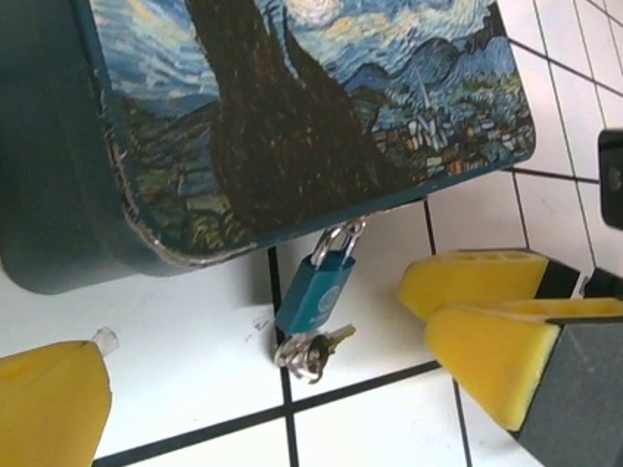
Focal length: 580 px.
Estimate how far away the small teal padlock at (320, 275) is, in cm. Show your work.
Actual size ≈ 1.6 cm
Opposite edges: (299, 265), (343, 286)
Size in the image = √((343 - 299)² + (286 - 265)²) = 49 px
Distance from the camera = focal length × actual size / size in the image = 580 × 1.6 / 49 = 18.9 cm
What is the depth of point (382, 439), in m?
0.23
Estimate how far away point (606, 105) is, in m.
0.55
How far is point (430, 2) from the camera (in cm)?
19.5
